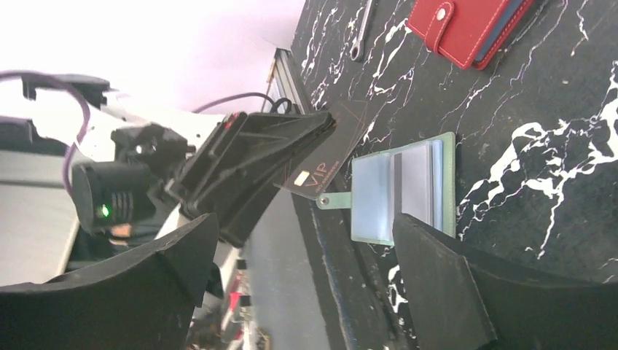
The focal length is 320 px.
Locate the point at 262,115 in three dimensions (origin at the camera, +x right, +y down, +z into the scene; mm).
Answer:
(-40, -53, 267)

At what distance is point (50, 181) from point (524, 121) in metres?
3.587

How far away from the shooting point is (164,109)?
524mm

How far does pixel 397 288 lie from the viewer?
32.2 cm

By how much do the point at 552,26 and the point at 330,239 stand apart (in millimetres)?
350

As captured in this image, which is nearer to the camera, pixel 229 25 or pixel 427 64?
pixel 427 64

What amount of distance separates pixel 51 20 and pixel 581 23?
0.832 metres

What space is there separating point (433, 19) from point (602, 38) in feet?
0.414

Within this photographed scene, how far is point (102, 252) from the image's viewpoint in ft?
8.777

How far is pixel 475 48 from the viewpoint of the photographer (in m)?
0.239

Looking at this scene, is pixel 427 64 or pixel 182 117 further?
pixel 182 117

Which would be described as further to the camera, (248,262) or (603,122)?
(248,262)

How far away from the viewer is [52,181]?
9.215ft

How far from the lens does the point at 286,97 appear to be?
71.0 cm

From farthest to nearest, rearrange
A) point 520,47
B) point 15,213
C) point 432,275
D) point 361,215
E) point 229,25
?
point 15,213
point 229,25
point 361,215
point 520,47
point 432,275

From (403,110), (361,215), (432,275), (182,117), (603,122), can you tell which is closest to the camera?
(432,275)

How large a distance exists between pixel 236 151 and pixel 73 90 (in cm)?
34.4

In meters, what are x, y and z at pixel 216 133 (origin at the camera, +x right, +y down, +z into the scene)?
(-0.078, -0.037, 0.265)

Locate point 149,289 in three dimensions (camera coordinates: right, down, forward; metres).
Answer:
(-0.044, 0.030, 0.086)

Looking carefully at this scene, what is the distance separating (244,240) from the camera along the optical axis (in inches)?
9.85

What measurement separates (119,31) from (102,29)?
3.1 cm

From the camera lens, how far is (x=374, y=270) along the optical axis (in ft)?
1.194

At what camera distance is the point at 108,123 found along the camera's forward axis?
1.227 feet
